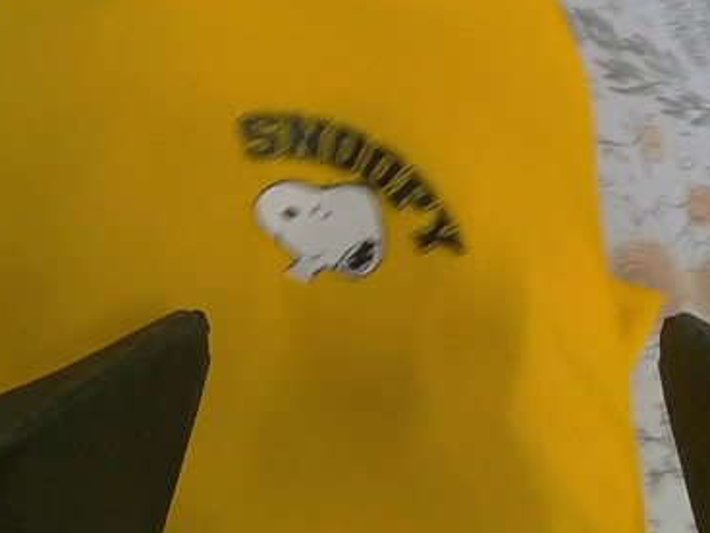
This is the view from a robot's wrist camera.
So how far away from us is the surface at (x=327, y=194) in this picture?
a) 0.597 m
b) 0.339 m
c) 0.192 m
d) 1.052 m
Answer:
c) 0.192 m
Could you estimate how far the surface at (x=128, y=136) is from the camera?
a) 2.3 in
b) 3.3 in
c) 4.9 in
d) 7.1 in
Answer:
d) 7.1 in
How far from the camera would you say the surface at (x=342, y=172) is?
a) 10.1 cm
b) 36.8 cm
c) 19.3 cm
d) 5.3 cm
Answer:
c) 19.3 cm
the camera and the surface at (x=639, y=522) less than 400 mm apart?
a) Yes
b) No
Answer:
a) Yes
